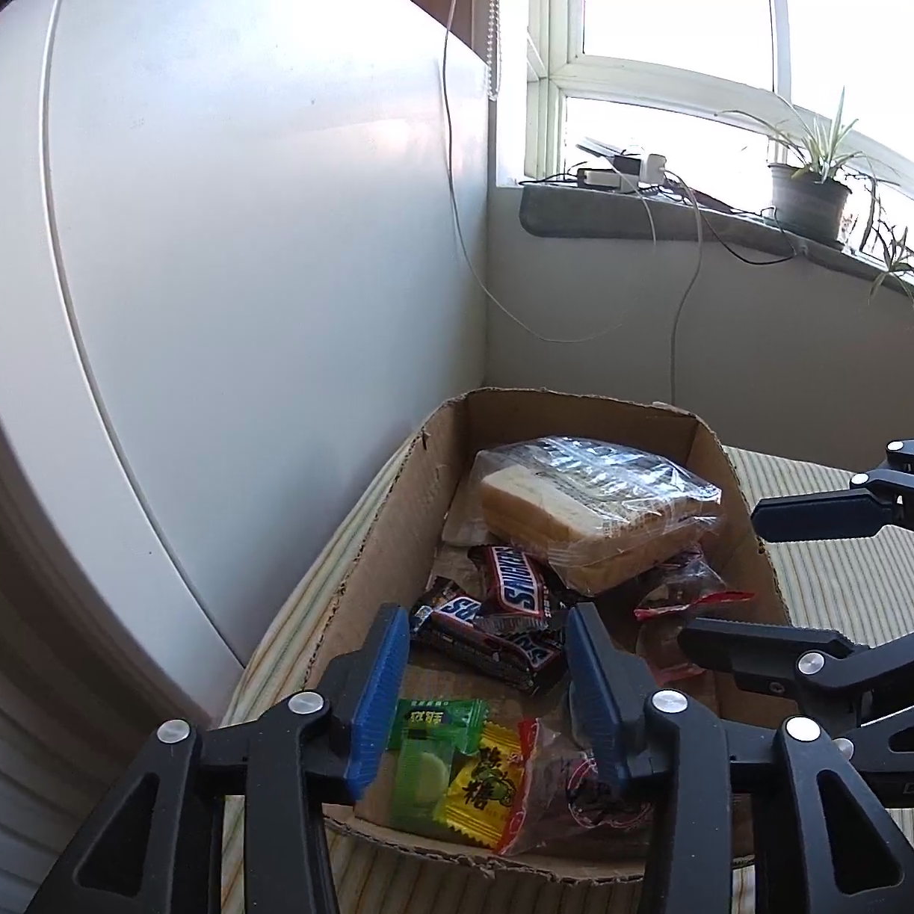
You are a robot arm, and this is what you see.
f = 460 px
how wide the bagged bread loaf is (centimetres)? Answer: Approximately 11.4 centimeters
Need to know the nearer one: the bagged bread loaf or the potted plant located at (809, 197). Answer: The bagged bread loaf
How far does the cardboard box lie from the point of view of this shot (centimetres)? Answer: Approximately 20.7 centimeters
